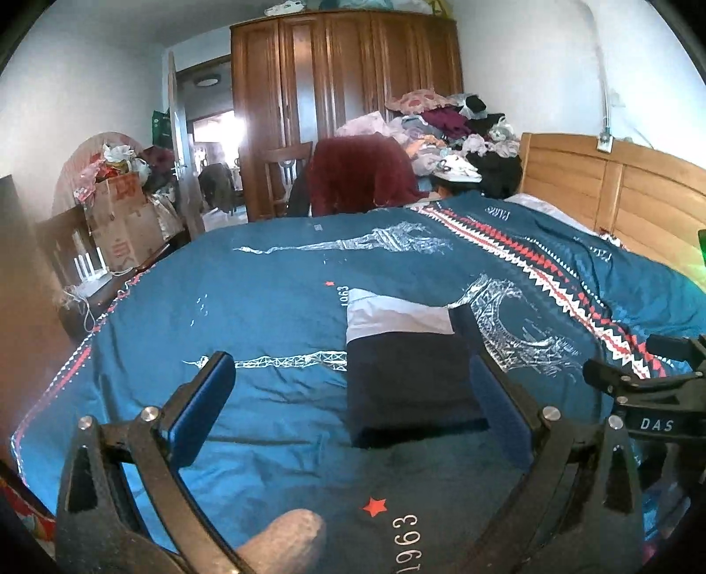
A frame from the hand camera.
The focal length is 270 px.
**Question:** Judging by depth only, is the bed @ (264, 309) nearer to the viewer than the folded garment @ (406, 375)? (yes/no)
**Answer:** no

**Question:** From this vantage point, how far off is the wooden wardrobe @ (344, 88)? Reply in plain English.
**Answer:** Close to 1780 mm.

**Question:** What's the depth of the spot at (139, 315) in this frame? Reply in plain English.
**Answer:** About 604 mm.

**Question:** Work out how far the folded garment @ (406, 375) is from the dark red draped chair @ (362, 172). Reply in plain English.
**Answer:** Somewhere around 1399 mm.

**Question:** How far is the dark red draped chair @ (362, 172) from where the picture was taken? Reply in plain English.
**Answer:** Looks like 1546 mm.

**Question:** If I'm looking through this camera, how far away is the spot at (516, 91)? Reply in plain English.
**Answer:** It's 1193 mm away.

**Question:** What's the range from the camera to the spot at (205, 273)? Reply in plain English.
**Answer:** The spot at (205, 273) sits about 827 mm away.

